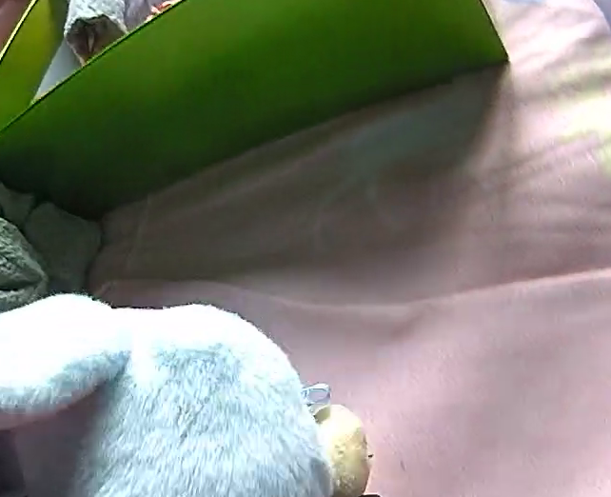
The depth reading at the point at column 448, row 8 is 17.3 centimetres.
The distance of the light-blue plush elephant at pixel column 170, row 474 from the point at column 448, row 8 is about 15.8 centimetres.
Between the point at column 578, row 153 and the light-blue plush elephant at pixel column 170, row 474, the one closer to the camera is the light-blue plush elephant at pixel column 170, row 474.
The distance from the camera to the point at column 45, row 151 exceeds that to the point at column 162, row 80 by 3.4 centimetres.
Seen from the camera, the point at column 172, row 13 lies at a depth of 18.2 centimetres.
